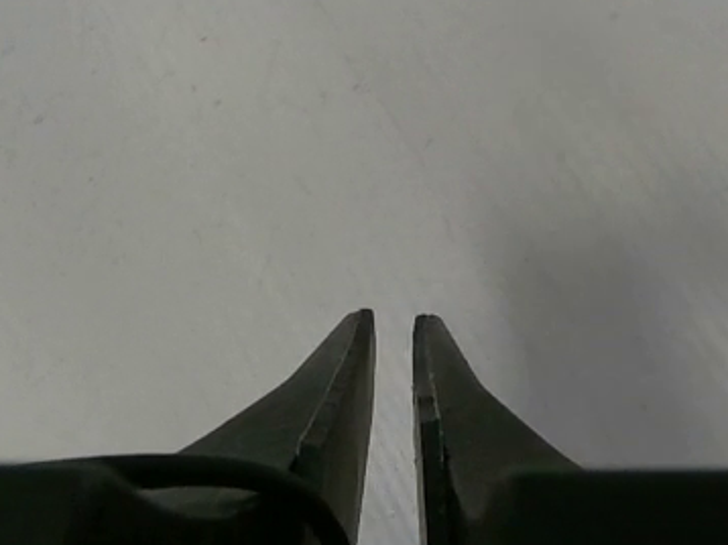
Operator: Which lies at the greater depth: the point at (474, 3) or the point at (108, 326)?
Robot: point at (108, 326)
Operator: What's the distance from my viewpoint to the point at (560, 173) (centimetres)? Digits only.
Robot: 19.2
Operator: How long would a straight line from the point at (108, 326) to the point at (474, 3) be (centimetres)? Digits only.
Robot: 13.6
